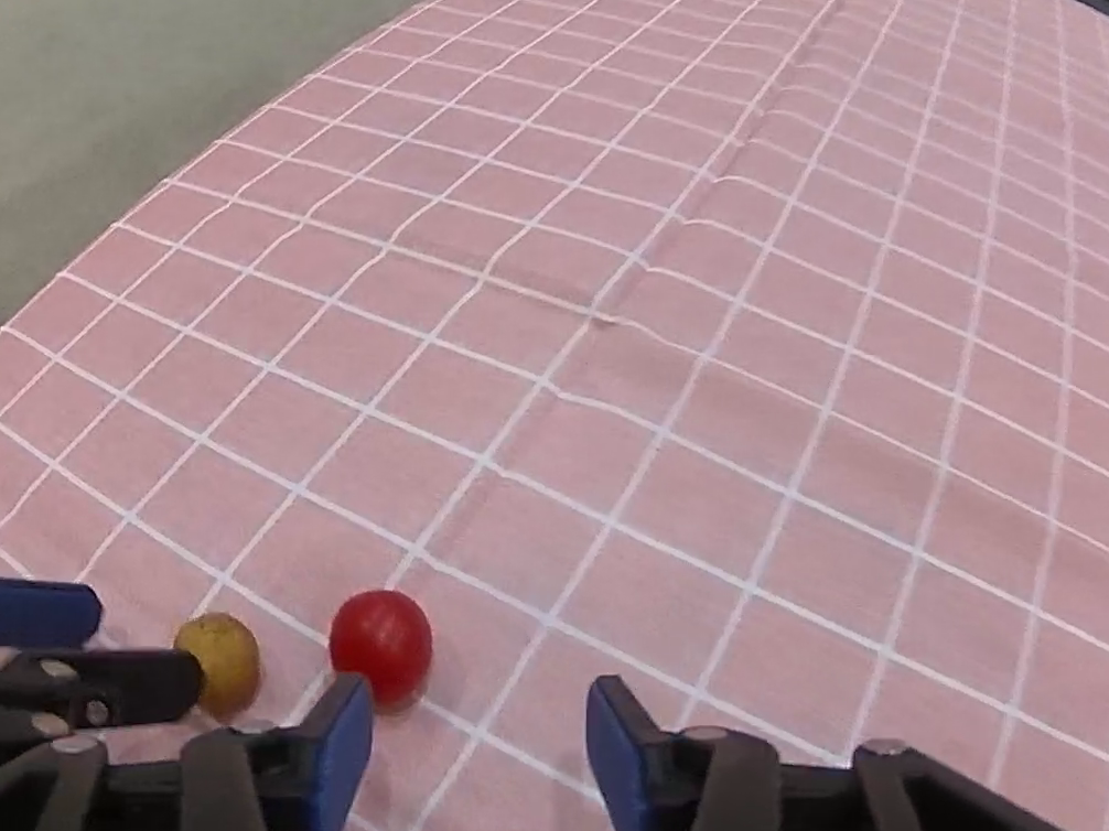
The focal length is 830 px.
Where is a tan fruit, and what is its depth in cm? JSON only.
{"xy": [215, 638], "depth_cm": 21.4}
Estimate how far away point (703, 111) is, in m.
0.388
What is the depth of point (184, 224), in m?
0.358
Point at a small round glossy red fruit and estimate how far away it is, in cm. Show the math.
Pixel: (380, 633)
Opposite edges: (341, 607), (424, 676)
Size in pixels = sqrt((424 - 341)^2 + (676 - 607)^2) = 108 px
Actual size ≈ 2.9 cm
Distance from the camera = focal length * actual size / size in pixels = 830 * 2.9 / 108 = 22.3 cm
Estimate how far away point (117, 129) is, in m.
0.431
